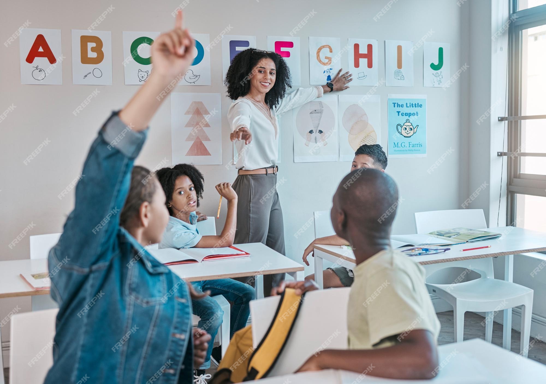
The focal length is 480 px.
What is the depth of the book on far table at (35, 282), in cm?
206.4
